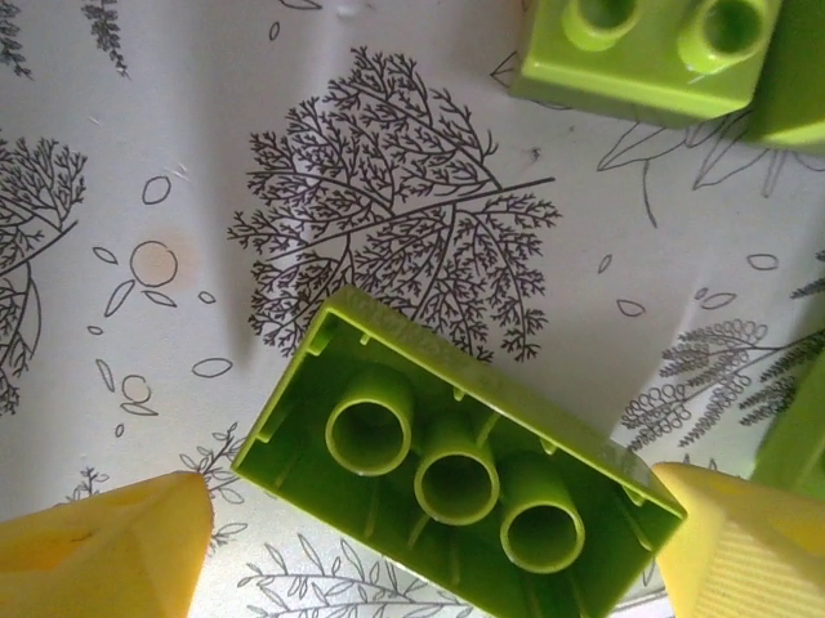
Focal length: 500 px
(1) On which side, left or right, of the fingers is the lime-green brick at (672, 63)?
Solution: I'd say right.
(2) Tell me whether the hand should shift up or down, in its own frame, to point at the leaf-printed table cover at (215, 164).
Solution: Move up.
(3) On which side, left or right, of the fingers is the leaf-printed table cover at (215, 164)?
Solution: I'd say left.
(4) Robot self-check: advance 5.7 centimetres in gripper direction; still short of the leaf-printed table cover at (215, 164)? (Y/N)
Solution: N
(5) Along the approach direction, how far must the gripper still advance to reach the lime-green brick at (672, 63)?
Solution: 0.006 metres ahead.
